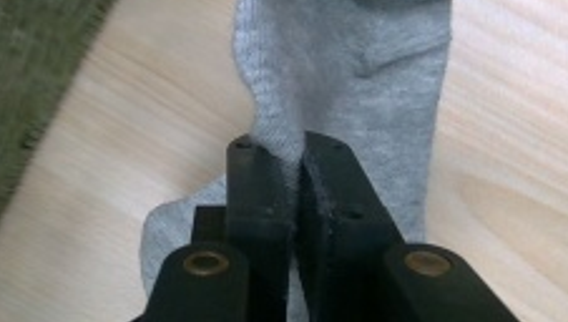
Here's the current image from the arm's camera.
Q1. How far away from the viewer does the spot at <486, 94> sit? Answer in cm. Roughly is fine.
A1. 19 centimetres

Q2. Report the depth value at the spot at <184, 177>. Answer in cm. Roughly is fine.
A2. 19 centimetres

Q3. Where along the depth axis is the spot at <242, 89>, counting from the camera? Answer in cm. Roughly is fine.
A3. 19 centimetres

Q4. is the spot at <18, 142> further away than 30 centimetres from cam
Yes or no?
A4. no

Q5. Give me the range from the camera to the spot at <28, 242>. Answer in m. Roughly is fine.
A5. 0.19 metres

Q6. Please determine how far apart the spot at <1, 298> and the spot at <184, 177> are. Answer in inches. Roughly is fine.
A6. 3 inches

